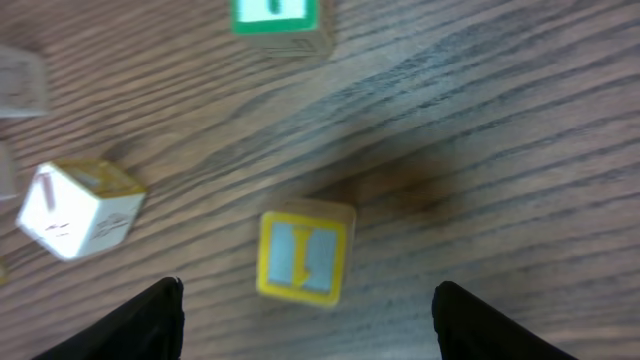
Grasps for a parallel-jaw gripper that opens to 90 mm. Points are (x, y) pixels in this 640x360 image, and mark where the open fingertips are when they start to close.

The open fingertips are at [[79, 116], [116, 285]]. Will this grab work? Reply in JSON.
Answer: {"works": true}

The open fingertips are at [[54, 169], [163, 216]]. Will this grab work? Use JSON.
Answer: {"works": true}

